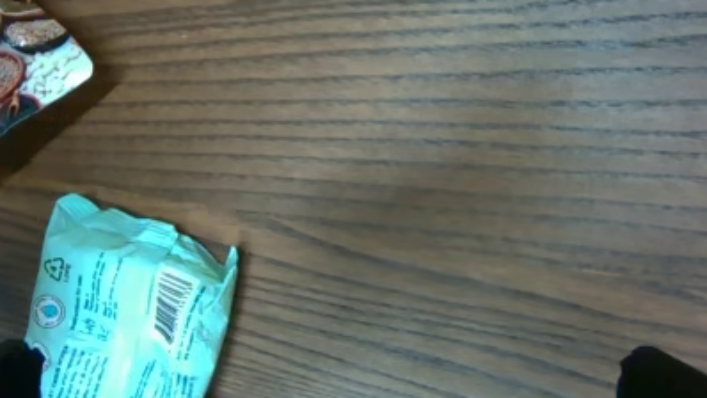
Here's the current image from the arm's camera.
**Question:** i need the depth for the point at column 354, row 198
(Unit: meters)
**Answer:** 0.205 meters

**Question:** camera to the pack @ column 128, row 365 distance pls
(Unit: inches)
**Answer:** 8.4 inches

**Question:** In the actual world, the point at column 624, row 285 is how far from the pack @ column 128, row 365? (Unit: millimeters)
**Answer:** 174 millimeters

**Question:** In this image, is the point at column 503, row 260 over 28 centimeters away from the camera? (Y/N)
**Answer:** N

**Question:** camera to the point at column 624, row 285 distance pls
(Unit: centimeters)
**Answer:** 18.7 centimeters

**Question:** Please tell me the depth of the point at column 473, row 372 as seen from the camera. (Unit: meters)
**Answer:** 0.203 meters

